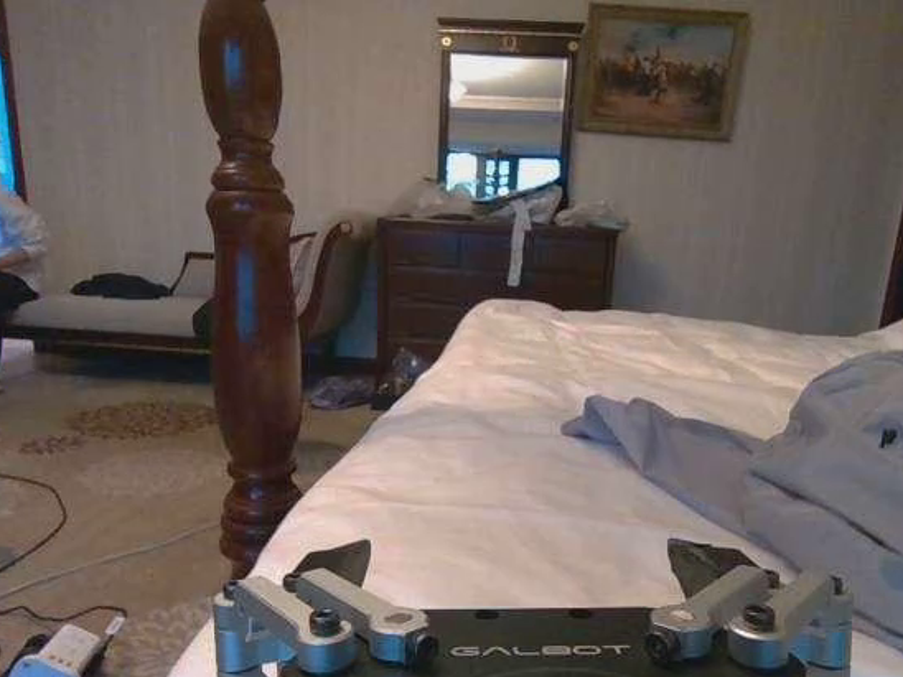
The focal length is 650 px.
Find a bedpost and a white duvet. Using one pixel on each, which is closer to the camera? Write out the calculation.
Bedpost: pixel (249, 210), depth ≈ 67.1 cm
White duvet: pixel (485, 509), depth ≈ 40.8 cm
Comparison: 40.8 < 67.1
Closer: white duvet
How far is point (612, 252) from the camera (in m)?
3.132
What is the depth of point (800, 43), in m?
3.314
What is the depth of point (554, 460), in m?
0.517
